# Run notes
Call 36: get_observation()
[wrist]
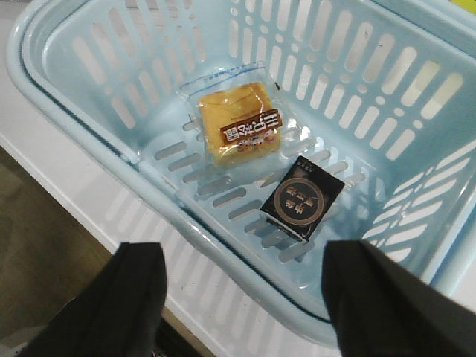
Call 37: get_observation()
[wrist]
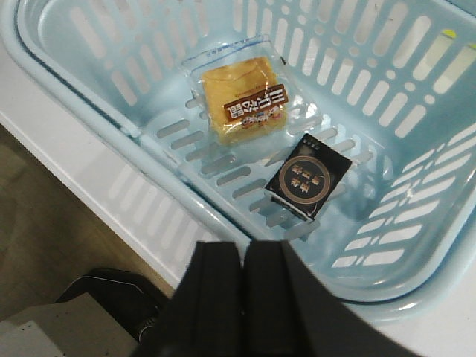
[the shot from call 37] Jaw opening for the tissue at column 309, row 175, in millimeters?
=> The physical width of the tissue at column 309, row 175 comes out to 53 mm.
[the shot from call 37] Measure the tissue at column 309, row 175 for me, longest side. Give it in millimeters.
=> The estimated length of the tissue at column 309, row 175 is 74 mm.
